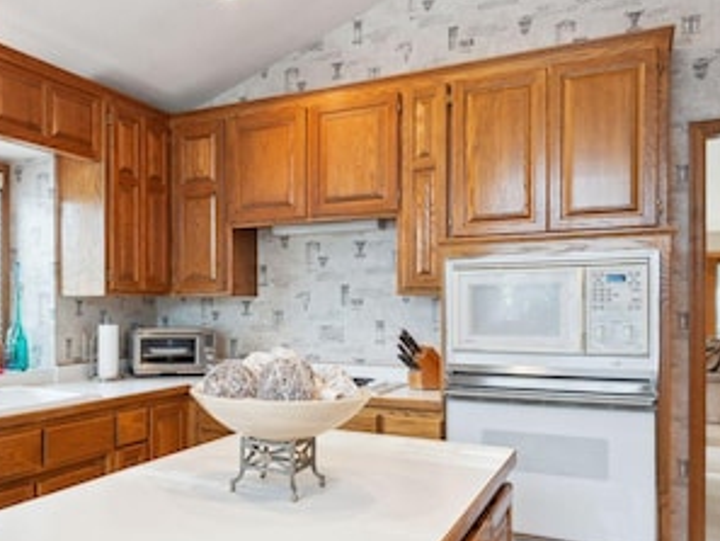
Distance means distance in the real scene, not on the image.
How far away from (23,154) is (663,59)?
2.92 meters

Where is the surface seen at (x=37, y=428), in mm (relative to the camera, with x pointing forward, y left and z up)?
(2847, 1274, -630)

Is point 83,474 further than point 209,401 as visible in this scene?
Yes

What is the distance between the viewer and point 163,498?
5.15 ft

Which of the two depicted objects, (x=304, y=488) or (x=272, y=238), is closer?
(x=304, y=488)

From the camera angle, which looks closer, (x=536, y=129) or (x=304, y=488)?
(x=304, y=488)

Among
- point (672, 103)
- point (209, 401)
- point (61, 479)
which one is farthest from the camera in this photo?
point (672, 103)

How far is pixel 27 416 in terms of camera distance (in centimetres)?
278

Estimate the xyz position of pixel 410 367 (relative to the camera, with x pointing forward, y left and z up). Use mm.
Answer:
(3841, -217, -460)

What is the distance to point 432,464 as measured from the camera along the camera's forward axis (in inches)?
80.3

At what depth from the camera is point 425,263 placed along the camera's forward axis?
363cm

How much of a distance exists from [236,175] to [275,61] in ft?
2.54

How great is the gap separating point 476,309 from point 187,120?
190 centimetres

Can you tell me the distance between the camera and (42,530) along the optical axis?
4.30ft

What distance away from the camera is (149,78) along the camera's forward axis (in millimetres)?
3855

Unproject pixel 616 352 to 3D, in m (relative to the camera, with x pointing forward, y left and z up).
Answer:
(3.20, -0.94, -0.30)

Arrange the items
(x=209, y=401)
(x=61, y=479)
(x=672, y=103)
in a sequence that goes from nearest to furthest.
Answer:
(x=209, y=401), (x=61, y=479), (x=672, y=103)

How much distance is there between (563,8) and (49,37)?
245 centimetres

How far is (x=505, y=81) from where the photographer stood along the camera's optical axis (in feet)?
11.3

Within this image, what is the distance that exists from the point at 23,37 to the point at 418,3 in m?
2.07

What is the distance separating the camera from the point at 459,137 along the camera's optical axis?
139 inches

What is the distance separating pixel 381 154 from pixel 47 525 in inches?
105

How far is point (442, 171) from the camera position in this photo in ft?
11.7
